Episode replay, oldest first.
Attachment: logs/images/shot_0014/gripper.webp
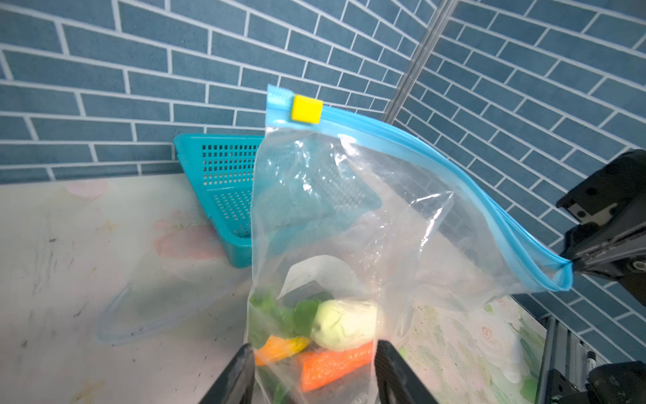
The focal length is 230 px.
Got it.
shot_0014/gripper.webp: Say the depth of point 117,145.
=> 418 mm
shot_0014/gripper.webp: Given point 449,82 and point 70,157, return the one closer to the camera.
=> Point 70,157
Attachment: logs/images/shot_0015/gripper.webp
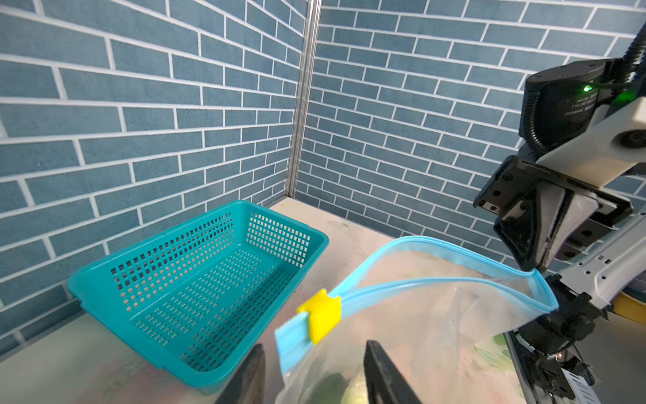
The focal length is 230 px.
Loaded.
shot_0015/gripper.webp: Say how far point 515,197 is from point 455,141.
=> 544 mm
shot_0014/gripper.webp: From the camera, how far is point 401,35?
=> 642 mm
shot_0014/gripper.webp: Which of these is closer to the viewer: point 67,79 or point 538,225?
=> Point 67,79
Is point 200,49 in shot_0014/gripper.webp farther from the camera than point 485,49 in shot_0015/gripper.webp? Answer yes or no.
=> No
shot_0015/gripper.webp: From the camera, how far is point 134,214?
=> 417 mm
